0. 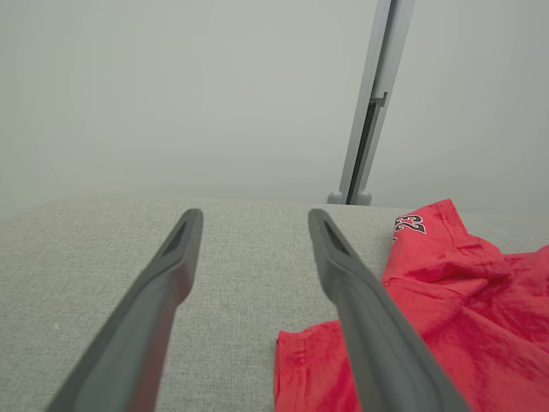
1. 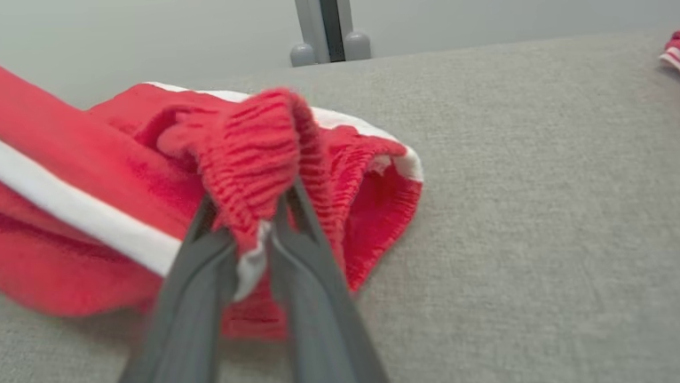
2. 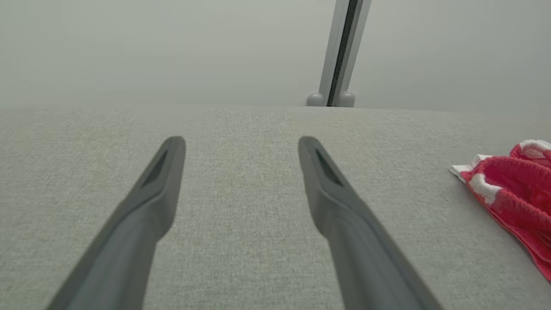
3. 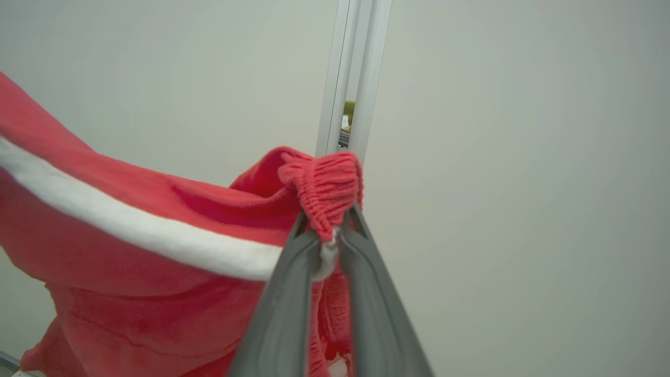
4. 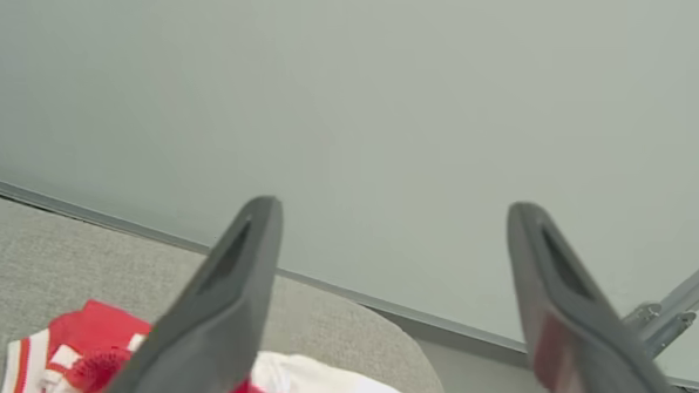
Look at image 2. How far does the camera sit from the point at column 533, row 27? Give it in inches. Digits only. 29.3
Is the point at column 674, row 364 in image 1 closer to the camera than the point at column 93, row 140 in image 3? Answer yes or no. yes
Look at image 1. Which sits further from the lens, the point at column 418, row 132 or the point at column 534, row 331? point at column 418, row 132
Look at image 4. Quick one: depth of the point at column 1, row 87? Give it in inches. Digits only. 24.2
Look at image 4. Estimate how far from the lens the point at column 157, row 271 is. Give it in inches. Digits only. 12.6
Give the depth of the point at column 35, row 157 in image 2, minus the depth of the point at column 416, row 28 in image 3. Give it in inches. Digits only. -6.2
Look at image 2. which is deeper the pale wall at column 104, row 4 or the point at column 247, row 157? pale wall at column 104, row 4
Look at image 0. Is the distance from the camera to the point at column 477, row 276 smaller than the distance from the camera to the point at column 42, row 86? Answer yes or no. yes
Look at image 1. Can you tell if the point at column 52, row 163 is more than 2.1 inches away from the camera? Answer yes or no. yes
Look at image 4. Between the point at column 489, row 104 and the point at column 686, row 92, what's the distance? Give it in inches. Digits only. 9.0
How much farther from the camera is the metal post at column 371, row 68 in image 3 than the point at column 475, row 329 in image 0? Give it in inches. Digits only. 9.3
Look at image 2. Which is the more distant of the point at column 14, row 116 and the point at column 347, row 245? point at column 14, row 116
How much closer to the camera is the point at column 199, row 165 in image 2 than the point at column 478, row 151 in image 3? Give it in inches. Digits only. 6.0
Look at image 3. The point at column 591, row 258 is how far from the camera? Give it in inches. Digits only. 15.9
